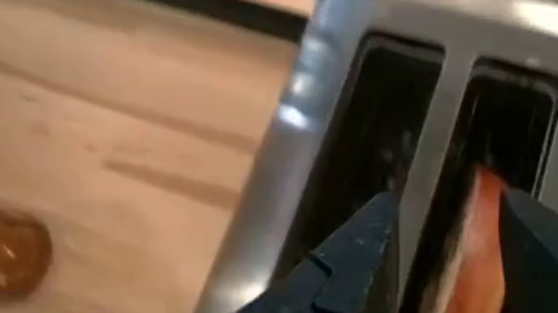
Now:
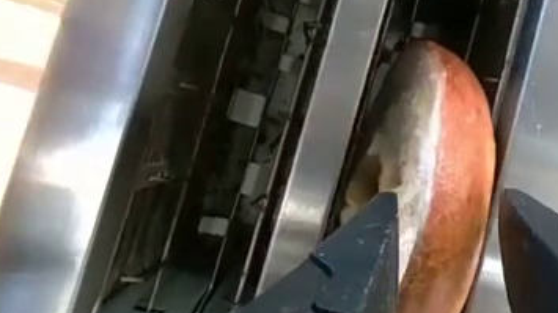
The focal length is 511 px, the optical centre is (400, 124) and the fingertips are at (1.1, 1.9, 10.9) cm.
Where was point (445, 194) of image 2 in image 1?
[471, 255]
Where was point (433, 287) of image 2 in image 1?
out of view
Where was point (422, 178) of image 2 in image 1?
[465, 251]
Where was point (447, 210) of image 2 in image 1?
[472, 267]
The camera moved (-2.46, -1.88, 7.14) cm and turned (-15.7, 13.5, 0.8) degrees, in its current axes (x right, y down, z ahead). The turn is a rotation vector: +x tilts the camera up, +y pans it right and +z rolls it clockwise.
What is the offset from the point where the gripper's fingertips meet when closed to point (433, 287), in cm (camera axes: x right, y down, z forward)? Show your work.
In image 1: out of view, so can't triangulate
Depth ≈ 11.1 cm
Right of the camera = (x - centre x) * depth / focal length = (433 - 400) * 11.1 / 511 = 0.7 cm
Down from the camera = (y - centre y) * depth / focal length = (287 - 124) * 11.1 / 511 = 3.5 cm
Offset = (right, down, depth) - fingertips = (0.7, 3.5, 11.1) - (1.1, 1.9, 10.9) = (-0.4, 1.6, 0.2) cm
Between the fingers? maybe
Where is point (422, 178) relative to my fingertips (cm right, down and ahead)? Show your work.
In image 1: (465, 251)
Lens distortion: small
Corrected for the turn = (465, 251) rotated by (15.7, -13.5, -0.8) degrees = (344, 108)
Shift in x = 344 - 422 = -78 px
Pixels from centre = 344 - 400 = -56 px
Depth = (focal length * move right - pixels from centre * move ahead) / shift = (511 * (-2.46) - (-56) * 7.14) / (-78) = (-1257.06 - (-399.84)) / (-78) = -857.22 / (-78) = 11.0 cm
Right of the camera = (x - centre x) * depth / focal length = (422 - 400) * 11.0 / 511 = 0.5 cm
Down from the camera = (y - centre y) * depth / focal length = (178 - 124) * 11.0 / 511 = 1.2 cm
Offset = (right, down, depth) - fingertips = (0.5, 1.2, 11.0) - (1.1, 1.9, 10.9) = (-0.6, -0.7, 0.1) cm
Between the fingers? yes
